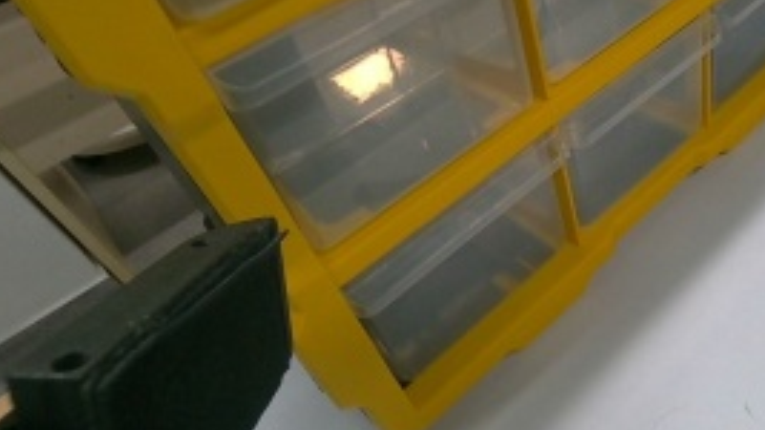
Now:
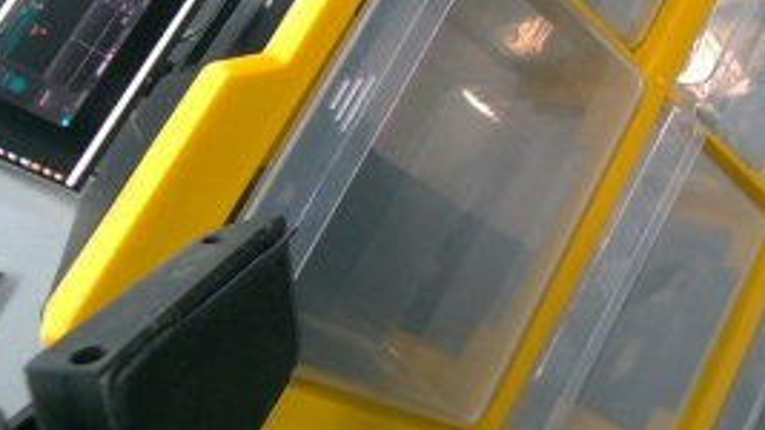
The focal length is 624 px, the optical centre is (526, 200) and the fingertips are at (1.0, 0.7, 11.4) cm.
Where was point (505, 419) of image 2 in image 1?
[228, 58]
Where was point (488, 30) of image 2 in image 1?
out of view
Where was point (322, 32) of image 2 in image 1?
out of view
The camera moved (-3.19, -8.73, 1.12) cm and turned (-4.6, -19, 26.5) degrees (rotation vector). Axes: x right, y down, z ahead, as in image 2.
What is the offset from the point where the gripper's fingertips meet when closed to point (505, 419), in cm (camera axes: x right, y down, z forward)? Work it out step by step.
Match in image 1: (228, 58)
Lens distortion: small
Without the rotation = (228, 58) rotated by (4.6, 19, -26.5) degrees = (407, 114)
Disparity in y = 114 - 419 = -305 px
Pixels from centre = 114 - 200 = -86 px
Depth = (focal length * move down - pixels from centre * move ahead) / disparity = (624 * (-8.73) - (-86) * 1.12) / (-305) = (-5447.52 - (-96.32)) / (-305) = -5351.2 / (-305) = 17.5 cm
Right of the camera = (x - centre x) * depth / focal length = (505 - 526) * 17.5 / 624 = -0.6 cm
Down from the camera = (y - centre y) * depth / focal length = (419 - 200) * 17.5 / 624 = 6.1 cm
Offset = (right, down, depth) - fingertips = (-0.6, 6.1, 17.5) - (1.0, 0.7, 11.4) = (-1.6, 5.4, 6.1) cm
Between the fingers? no
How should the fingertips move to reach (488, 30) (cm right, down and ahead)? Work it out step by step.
Match in image 1: out of view, so can't triangulate
Depth: about 16.1 cm
Right of the camera = (x - centre x) * depth / focal length = (488 - 526) * 16.1 / 624 = -1.0 cm
Down from the camera = (y - centre y) * depth / focal length = (30 - 200) * 16.1 / 624 = -4.4 cm
Offset = (right, down, depth) - fingertips = (-1.0, -4.4, 16.1) - (1.0, 0.7, 11.4) = (-2.0, -5.1, 4.7) cm
Between the fingers? no
